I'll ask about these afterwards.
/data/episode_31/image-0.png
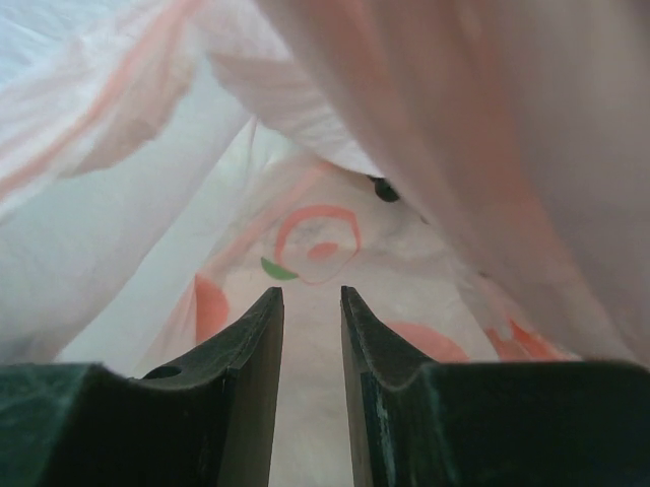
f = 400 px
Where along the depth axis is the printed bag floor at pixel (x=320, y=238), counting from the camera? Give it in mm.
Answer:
280
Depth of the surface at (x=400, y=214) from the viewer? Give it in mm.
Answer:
265
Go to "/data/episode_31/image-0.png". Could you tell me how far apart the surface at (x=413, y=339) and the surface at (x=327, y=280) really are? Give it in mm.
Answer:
69
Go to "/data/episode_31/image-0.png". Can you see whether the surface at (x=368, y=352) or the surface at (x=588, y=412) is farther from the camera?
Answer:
surface at (x=368, y=352)
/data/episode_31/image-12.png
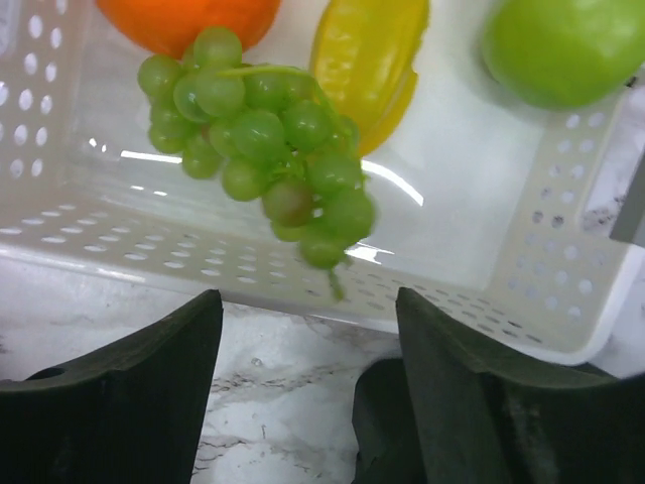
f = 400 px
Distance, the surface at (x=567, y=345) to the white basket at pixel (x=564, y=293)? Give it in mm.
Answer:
29
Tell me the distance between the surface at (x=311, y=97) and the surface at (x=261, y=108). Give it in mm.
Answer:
25
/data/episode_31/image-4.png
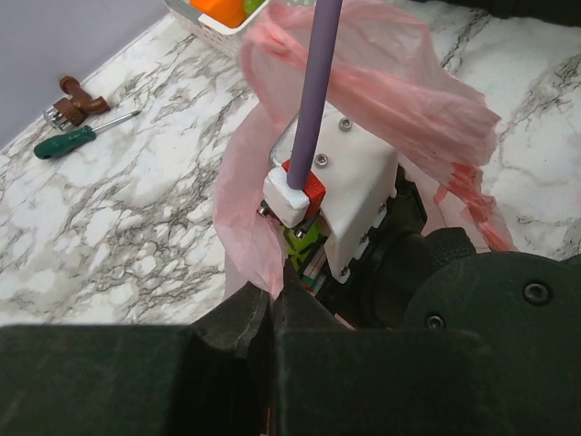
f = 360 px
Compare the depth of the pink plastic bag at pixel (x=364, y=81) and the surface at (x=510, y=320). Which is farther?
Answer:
pink plastic bag at pixel (x=364, y=81)
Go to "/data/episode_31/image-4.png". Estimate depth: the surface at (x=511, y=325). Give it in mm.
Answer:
92
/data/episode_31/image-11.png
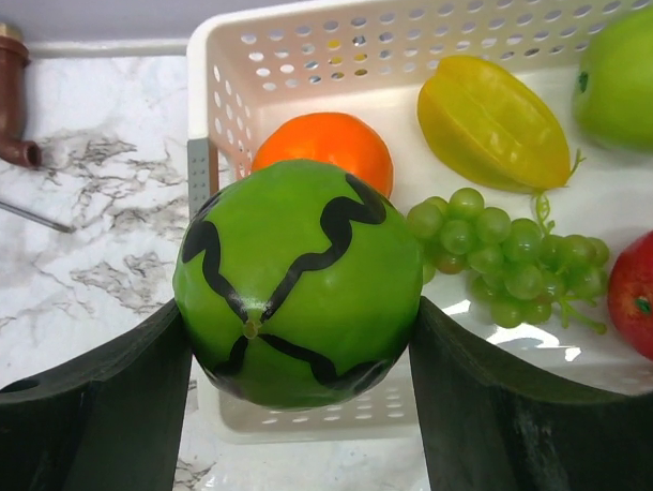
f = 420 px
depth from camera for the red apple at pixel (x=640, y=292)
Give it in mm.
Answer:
205
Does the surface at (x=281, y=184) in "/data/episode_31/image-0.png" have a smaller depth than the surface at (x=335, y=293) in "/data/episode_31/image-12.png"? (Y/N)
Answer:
N
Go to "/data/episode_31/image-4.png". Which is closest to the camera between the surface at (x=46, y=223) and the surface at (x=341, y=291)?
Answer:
surface at (x=341, y=291)
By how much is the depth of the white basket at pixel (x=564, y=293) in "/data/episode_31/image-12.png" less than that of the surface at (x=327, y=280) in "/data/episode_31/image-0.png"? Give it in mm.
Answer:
62
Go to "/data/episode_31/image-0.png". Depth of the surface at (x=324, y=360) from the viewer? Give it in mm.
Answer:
266
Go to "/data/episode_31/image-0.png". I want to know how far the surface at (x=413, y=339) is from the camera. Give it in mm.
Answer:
250
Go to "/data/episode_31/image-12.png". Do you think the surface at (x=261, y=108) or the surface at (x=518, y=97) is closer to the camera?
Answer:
surface at (x=261, y=108)
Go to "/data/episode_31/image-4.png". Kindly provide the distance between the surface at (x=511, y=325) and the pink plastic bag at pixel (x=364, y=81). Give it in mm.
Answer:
96
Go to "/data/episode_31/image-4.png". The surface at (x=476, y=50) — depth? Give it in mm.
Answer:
411
